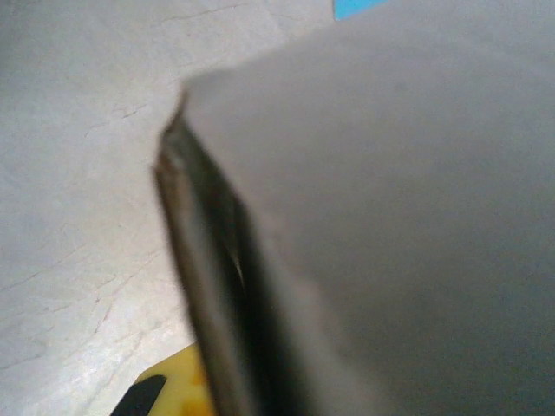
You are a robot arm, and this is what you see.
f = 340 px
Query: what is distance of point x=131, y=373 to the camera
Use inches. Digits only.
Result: 8.4
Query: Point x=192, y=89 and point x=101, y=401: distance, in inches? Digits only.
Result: 7.9
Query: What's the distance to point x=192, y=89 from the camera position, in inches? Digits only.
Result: 8.6
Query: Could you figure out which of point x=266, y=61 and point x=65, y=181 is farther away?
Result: point x=266, y=61
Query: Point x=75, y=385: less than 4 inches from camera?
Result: no
